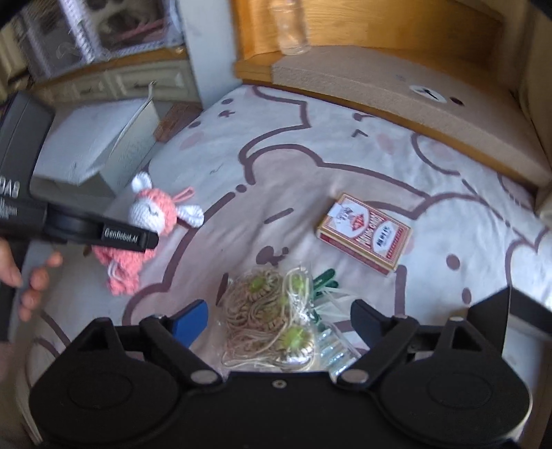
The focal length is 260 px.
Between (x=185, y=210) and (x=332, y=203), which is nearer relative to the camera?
(x=185, y=210)

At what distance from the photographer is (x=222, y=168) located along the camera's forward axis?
328 millimetres

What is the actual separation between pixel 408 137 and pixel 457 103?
0.12 meters

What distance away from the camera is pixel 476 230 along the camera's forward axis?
10.59 inches

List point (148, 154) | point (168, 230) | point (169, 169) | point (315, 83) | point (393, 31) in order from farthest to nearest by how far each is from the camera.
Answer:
point (148, 154) → point (393, 31) → point (315, 83) → point (169, 169) → point (168, 230)

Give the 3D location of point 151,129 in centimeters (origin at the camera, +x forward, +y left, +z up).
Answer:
(60.6, 36.5, 30.8)

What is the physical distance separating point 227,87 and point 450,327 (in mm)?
577

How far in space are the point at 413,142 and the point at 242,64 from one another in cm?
34.1

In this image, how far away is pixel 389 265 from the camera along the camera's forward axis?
23.4 cm

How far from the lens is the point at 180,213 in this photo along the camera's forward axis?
0.872ft

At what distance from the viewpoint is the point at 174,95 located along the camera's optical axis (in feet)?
2.03

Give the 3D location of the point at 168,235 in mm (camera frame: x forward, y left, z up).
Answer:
(279, 133, 3)

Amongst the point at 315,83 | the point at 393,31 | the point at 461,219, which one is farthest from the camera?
the point at 393,31

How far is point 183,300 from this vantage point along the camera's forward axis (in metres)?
0.24

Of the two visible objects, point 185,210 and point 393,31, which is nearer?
point 185,210

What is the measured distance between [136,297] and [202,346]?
0.10 metres

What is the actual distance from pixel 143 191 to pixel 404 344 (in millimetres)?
253

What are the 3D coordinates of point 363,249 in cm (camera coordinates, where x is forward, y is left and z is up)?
(24.3, -8.0, -1.0)

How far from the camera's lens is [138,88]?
0.63m

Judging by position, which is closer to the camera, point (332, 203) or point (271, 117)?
point (332, 203)

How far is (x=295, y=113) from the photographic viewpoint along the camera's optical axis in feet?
1.29

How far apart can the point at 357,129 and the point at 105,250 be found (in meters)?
0.38

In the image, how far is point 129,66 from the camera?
55.9 centimetres
